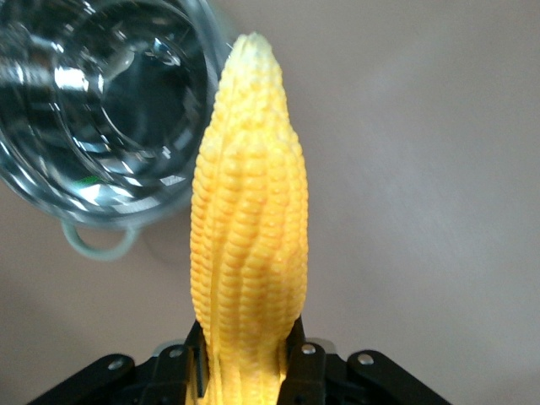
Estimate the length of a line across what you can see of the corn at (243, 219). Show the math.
Physical size: about 4.0 cm
Edge pixels: (191, 219), (306, 219)
Size in pixels = 306 - 191 = 115 px
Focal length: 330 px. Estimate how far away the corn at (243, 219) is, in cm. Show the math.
Distance from the camera = focal length * physical size / size in pixels = 330 * 4.0 / 115 = 11.5 cm
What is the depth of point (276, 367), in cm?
12.4
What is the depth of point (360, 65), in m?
0.364
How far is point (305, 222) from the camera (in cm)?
11.4
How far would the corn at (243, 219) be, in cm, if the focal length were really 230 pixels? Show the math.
Distance from the camera = focal length * physical size / size in pixels = 230 * 4.0 / 115 = 8.0 cm
